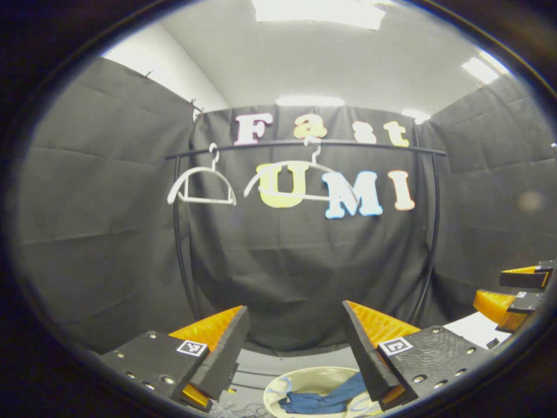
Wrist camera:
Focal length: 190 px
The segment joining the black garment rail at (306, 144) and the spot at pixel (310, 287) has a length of 888 mm.
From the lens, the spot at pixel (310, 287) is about 986 mm away.
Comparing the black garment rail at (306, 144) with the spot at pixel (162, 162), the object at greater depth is the spot at pixel (162, 162).
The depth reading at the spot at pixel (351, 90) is 2059 mm.
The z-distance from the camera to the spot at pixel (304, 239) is 1033 mm.
